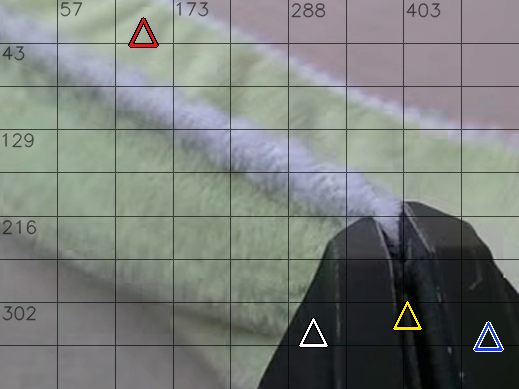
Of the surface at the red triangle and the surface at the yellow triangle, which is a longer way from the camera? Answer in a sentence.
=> Between the surface at the red triangle and the surface at the yellow triangle, the greater distance from the camera belongs to the surface at the red triangle.
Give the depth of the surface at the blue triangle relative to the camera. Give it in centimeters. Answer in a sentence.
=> The camera is separated from the surface at the blue triangle by 6.5cm.
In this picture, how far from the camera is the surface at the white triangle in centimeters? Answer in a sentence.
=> The camera sees the surface at the white triangle at a depth of 7.0cm.
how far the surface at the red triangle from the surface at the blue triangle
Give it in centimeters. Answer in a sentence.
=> The distance from the surface at the red triangle to the surface at the blue triangle is 21.7cm.
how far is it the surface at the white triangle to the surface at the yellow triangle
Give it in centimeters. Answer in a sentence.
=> The vector from the surface at the white triangle to the surface at the yellow triangle has a length of 1.2cm.
